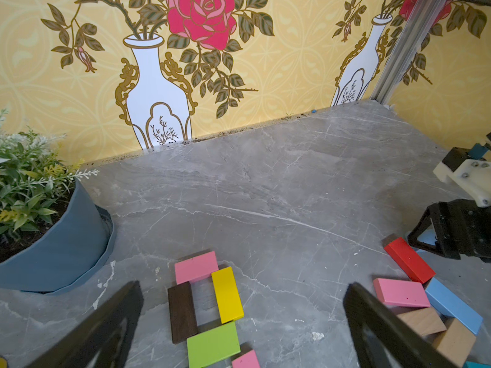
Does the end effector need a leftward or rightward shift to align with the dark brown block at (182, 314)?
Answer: left
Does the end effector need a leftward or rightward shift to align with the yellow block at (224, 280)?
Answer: left
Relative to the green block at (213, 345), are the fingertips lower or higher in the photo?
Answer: Higher
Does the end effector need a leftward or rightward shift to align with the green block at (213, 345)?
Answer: left
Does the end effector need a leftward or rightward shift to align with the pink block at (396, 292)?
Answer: right
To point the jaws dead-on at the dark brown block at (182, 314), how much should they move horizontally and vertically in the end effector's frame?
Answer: Left by 72 mm and down by 179 mm
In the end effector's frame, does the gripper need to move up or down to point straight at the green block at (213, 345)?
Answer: Down
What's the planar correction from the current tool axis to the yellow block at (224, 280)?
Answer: Left by 21 mm and down by 165 mm
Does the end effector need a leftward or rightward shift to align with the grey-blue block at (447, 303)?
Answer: right
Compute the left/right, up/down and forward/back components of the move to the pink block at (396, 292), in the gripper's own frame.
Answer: Right by 213 mm, down by 173 mm and forward by 122 mm
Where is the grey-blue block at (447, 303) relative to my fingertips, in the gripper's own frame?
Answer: Right by 275 mm, down by 178 mm and forward by 110 mm
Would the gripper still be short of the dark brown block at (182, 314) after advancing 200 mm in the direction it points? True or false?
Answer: False
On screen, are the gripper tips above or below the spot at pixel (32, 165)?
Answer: Below
